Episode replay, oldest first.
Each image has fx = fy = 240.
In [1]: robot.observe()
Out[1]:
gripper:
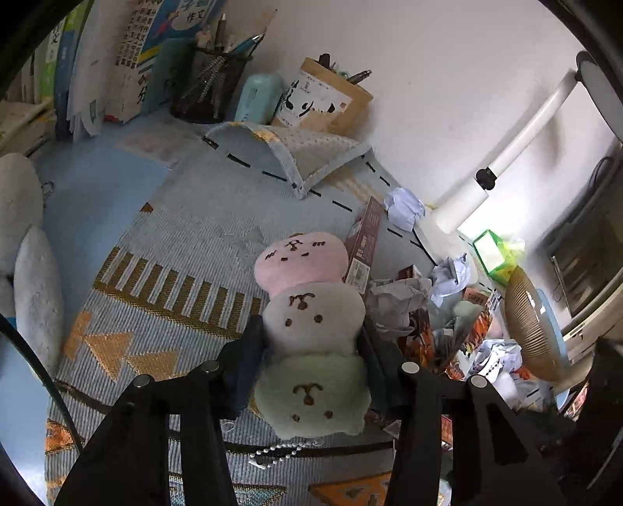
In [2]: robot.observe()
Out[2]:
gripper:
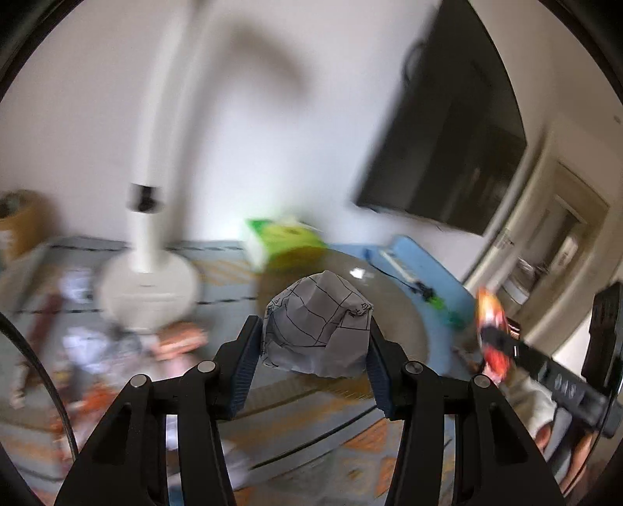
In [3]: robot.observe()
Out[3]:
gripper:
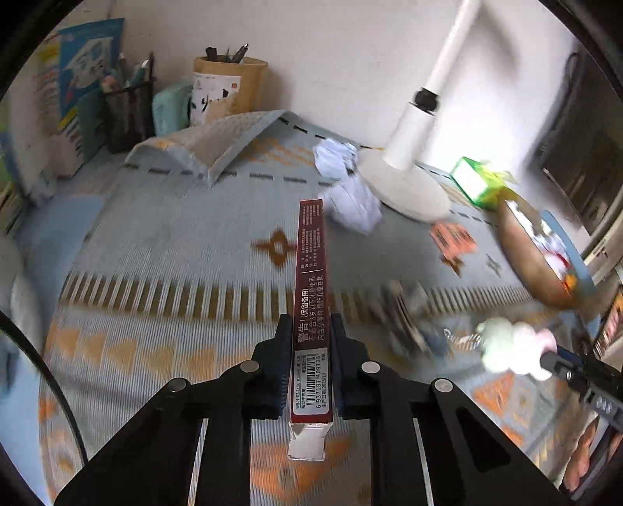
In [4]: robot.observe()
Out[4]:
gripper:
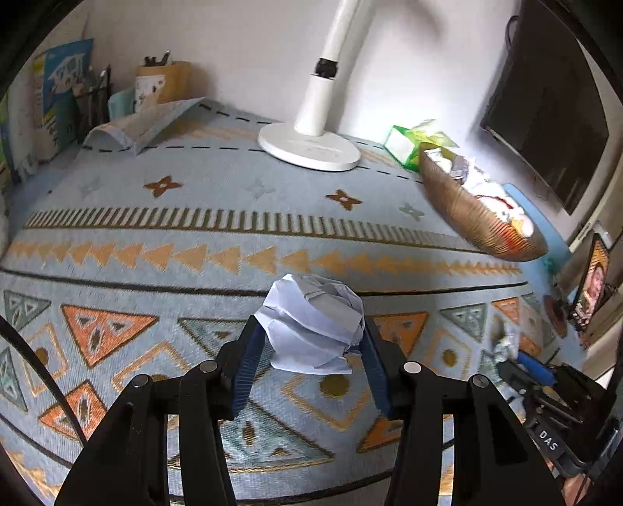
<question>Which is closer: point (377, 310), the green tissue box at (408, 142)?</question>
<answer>point (377, 310)</answer>
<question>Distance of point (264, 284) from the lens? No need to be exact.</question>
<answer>158 mm</answer>
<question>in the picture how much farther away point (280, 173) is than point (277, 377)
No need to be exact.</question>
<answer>145 mm</answer>
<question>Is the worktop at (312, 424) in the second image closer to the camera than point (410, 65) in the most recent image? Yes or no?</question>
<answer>yes</answer>
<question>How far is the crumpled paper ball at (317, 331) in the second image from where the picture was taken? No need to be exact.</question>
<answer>95 mm</answer>
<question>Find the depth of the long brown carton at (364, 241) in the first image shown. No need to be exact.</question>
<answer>199 mm</answer>
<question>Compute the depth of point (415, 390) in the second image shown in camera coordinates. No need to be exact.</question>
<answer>63 mm</answer>
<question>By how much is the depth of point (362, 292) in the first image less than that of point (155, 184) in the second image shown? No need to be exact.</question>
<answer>78 mm</answer>
